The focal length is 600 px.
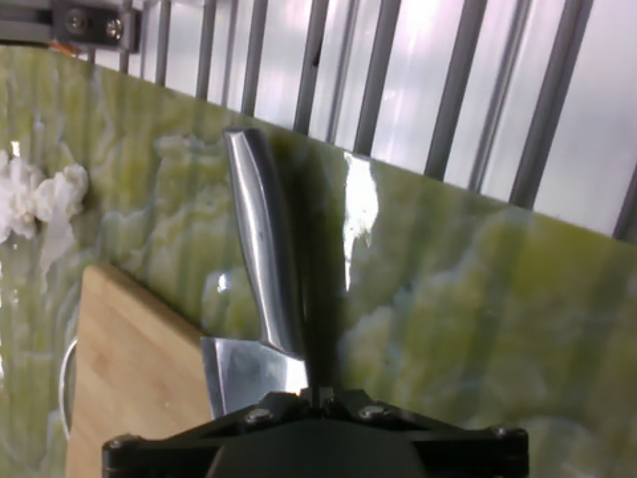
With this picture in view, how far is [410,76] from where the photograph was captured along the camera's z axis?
0.26 metres

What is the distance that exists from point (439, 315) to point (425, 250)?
29 millimetres

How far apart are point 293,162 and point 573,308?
0.15m

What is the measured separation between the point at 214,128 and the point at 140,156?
78 millimetres

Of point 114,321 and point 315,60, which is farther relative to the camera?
point 114,321

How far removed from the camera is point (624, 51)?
0.20 meters

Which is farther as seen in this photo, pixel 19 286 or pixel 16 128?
pixel 19 286

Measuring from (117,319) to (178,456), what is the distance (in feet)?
1.01

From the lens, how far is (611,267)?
0.21 m

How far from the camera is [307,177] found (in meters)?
0.30

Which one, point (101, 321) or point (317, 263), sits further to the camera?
point (101, 321)

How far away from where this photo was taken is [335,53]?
0.28m

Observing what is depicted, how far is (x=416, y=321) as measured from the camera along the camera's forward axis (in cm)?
27.2

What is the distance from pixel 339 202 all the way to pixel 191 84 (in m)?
0.13

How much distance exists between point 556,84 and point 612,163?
35 millimetres

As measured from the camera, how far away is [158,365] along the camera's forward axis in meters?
0.38

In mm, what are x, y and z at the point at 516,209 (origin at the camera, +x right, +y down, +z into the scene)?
(78, -12, 234)

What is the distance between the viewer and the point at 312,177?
0.985 ft

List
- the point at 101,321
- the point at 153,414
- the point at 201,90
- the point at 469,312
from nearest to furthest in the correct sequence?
the point at 469,312
the point at 201,90
the point at 153,414
the point at 101,321

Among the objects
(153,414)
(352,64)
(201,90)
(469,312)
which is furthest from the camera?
(153,414)

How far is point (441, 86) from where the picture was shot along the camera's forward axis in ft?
0.81

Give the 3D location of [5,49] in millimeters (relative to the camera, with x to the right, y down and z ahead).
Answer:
(-255, -154, 495)

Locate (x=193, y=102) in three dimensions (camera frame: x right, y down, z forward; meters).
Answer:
(-0.073, -0.080, 0.352)
